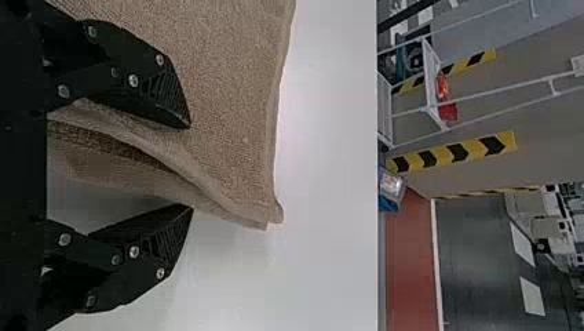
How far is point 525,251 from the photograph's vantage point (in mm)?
5886

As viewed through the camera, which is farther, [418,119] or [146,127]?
[418,119]

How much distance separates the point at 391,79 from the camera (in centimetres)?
251.1

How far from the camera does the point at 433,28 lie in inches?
91.25

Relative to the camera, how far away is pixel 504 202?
545.0 centimetres

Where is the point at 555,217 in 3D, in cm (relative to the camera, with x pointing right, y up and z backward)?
(561.2, -114.6, -641.7)

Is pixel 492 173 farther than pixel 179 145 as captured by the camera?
Yes

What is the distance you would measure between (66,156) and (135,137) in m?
0.035

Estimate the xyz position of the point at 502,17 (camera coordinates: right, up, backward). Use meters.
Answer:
(1.356, 0.970, -1.955)

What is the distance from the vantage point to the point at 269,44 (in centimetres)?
28.3

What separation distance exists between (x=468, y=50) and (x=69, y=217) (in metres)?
2.449

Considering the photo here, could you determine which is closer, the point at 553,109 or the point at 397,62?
the point at 553,109

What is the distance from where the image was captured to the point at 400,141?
2.152m

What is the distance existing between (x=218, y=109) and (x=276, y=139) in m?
0.058

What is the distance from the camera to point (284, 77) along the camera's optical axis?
1.013 ft

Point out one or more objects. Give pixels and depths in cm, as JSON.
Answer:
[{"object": "towel", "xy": [227, 90], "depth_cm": 24.6}]

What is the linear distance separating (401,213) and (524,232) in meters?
5.670

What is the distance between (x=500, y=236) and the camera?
4.643 metres
